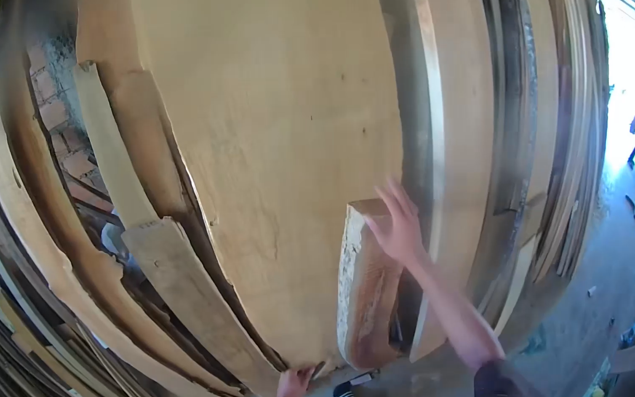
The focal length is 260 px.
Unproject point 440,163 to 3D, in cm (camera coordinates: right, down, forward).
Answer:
(31.0, -8.4, 60.1)

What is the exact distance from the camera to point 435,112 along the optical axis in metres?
0.548

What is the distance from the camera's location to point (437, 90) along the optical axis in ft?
1.681

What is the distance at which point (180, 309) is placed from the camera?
2.086 feet

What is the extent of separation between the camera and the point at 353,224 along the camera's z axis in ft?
1.983

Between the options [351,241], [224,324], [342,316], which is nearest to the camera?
[351,241]

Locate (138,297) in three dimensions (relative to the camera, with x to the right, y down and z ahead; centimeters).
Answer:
(-58.6, 33.6, 66.3)

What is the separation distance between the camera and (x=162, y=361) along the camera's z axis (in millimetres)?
760

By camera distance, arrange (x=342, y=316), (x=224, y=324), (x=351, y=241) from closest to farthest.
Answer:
(x=351, y=241)
(x=224, y=324)
(x=342, y=316)

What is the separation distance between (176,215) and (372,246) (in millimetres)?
500

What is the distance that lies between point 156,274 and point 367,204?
1.886ft

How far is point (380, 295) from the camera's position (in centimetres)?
76.7

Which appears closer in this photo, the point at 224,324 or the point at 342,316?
the point at 224,324

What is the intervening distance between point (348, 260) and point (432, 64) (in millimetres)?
513

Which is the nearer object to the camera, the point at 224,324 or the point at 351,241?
the point at 351,241

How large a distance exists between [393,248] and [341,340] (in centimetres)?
61.7

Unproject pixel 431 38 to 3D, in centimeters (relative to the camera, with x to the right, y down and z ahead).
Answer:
(25.3, -34.4, 44.7)

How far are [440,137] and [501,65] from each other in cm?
39.6

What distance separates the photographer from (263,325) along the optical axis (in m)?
0.766

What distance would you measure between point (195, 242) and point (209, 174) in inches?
10.91

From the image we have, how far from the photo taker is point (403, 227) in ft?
1.518

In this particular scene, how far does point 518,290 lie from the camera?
3.266ft
